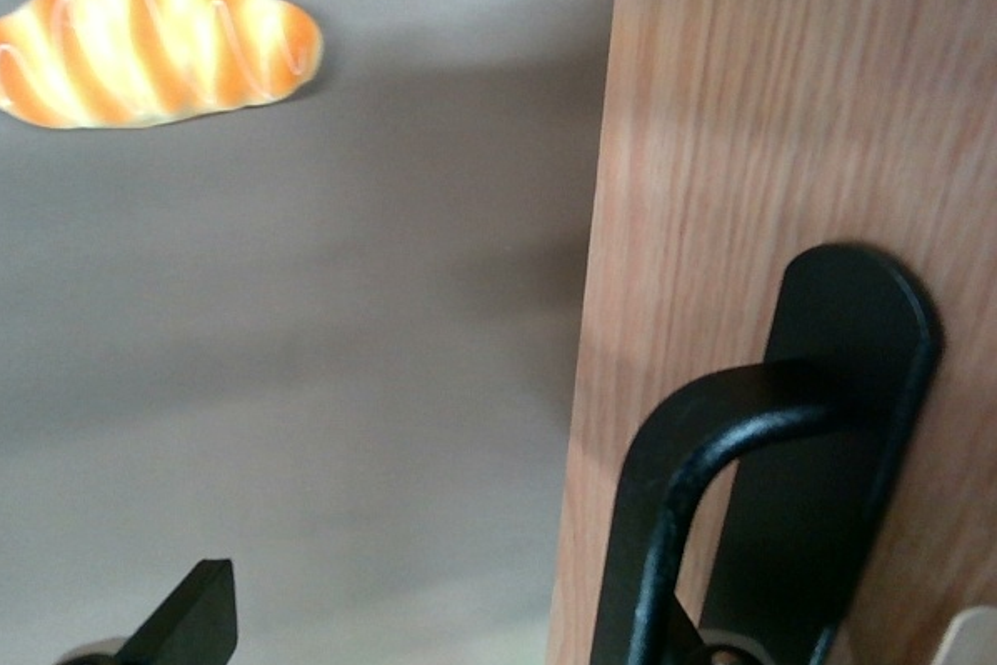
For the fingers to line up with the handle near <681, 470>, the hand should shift 46 mm to the right.
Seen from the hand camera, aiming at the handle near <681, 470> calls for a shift up.
